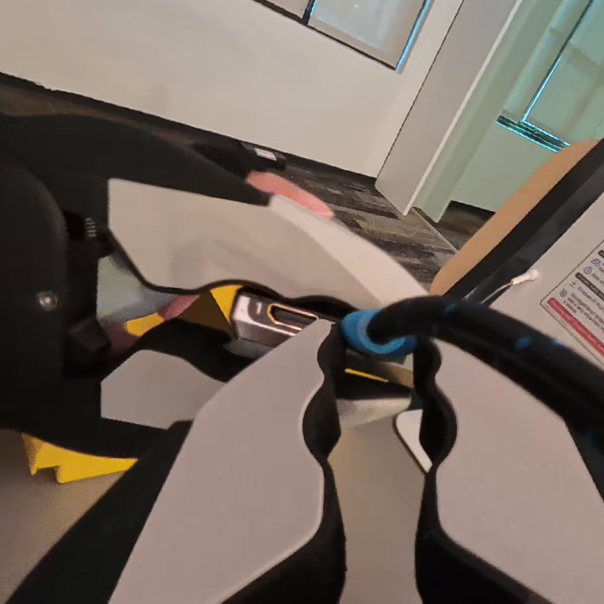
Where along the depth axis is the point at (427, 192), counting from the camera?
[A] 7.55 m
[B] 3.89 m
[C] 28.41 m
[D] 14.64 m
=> B
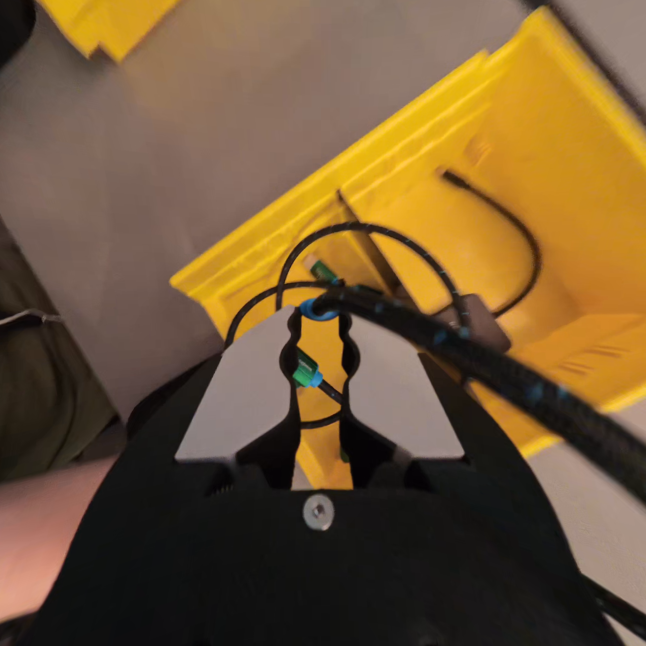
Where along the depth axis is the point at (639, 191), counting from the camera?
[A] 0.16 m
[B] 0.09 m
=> A
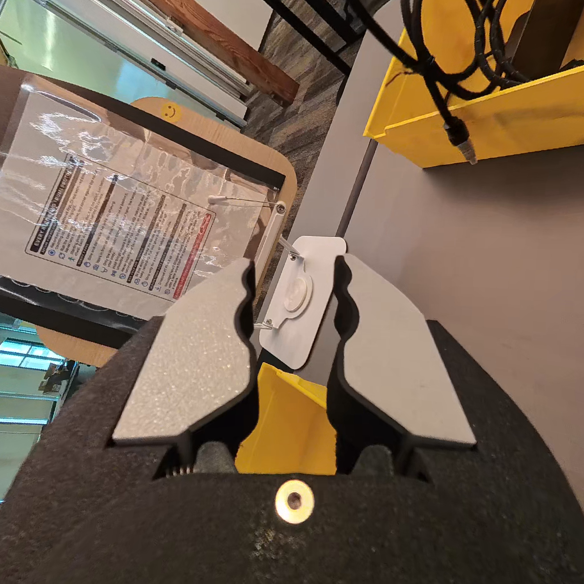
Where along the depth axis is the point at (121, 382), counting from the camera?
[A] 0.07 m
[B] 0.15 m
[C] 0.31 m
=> A
